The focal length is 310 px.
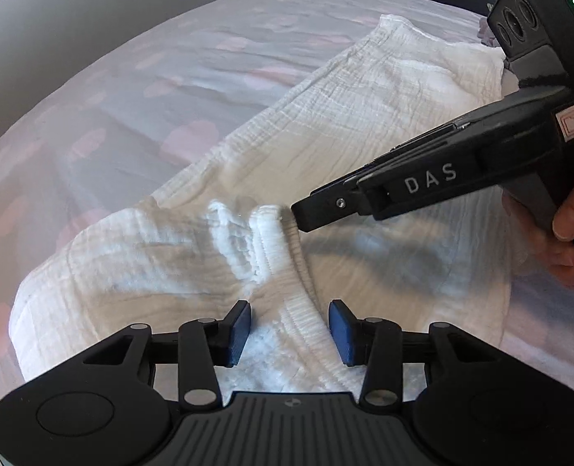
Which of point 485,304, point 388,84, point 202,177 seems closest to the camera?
point 485,304

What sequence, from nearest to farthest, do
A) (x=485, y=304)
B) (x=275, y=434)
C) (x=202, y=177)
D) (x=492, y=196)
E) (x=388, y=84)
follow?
(x=275, y=434) < (x=485, y=304) < (x=492, y=196) < (x=202, y=177) < (x=388, y=84)

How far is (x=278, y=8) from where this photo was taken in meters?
0.62

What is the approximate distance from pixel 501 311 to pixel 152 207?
229 millimetres

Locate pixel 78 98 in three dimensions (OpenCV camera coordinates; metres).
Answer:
(-0.447, -0.288, 0.500)

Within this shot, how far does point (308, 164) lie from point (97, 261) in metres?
0.18

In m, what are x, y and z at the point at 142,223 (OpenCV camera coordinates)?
(-0.077, -0.005, 0.152)

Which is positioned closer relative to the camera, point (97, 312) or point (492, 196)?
point (97, 312)

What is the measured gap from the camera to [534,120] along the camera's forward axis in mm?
72

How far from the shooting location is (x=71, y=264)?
0.14 meters

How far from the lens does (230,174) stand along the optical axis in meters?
0.27

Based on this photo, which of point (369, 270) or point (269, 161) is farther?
point (269, 161)

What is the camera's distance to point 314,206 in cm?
15.8

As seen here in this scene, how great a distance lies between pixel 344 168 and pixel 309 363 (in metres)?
0.17

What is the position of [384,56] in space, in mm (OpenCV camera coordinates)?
(135, -246, 364)

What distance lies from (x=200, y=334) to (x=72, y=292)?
0.10 metres

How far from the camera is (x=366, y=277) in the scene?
19.6 centimetres

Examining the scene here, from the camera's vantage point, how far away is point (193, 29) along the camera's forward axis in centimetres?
61.9

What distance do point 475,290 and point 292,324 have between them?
0.421ft

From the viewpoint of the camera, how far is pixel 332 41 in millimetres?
438

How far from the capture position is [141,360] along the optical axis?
0.07 metres

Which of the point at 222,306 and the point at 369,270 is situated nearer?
the point at 222,306

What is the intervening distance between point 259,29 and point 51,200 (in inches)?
19.40
